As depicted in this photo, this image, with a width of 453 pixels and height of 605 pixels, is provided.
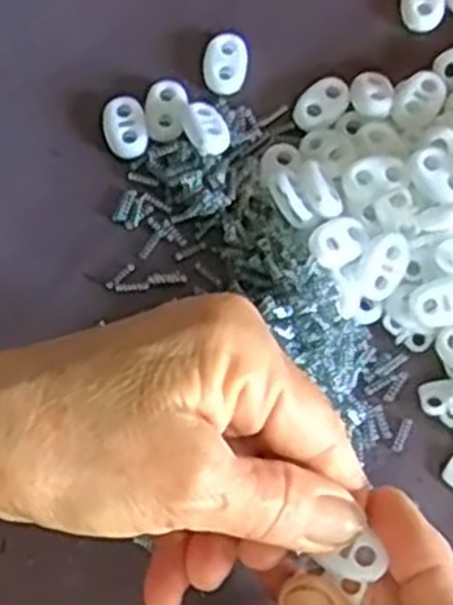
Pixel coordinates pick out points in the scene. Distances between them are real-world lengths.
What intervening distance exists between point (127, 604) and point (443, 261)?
151 mm

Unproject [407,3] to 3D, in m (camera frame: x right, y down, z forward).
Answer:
(0.065, -0.108, 0.362)

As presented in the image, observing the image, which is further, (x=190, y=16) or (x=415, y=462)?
(x=190, y=16)

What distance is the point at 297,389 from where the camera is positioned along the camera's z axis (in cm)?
22.7

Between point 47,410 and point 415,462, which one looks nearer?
point 47,410

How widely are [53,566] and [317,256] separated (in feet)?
0.434

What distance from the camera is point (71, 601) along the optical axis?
0.277 m

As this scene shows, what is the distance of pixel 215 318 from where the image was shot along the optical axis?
217 mm

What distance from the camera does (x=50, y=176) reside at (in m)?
0.326

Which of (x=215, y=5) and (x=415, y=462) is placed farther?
(x=215, y=5)

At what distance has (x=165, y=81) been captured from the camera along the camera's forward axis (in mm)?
335

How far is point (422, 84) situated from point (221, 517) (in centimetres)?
19.2

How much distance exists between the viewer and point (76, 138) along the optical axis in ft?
1.090

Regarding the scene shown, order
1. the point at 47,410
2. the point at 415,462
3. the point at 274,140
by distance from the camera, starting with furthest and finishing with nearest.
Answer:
the point at 274,140 → the point at 415,462 → the point at 47,410

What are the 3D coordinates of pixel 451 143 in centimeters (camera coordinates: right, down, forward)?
(7.3, -5.1, 32.1)

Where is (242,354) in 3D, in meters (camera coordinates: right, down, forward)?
(0.004, 0.012, 0.216)

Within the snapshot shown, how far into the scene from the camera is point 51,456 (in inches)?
7.73

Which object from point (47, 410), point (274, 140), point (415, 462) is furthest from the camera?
point (274, 140)

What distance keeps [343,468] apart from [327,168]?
127mm

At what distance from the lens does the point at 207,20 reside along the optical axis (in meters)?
0.354

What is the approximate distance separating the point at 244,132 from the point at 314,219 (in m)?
0.045

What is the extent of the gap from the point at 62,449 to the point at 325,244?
13.9 centimetres

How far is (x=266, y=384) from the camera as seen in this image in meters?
0.221
